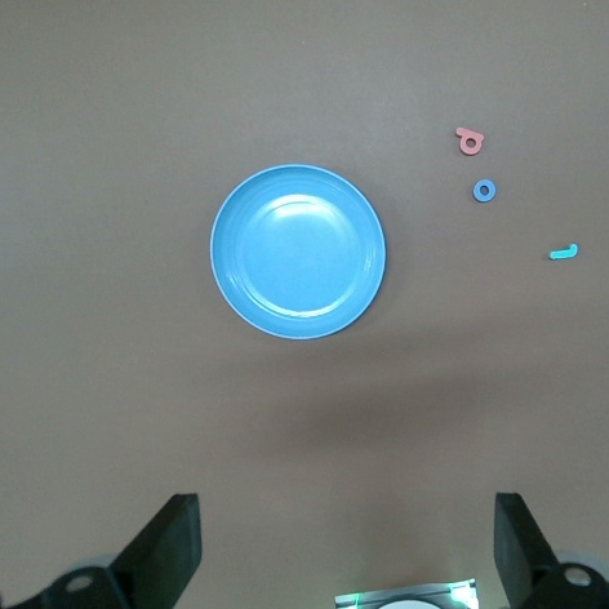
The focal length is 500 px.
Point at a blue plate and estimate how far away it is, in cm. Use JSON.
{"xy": [297, 241], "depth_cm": 57.9}
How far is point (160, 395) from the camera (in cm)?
62.1
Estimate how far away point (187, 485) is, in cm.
64.5
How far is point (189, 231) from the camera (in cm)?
58.2
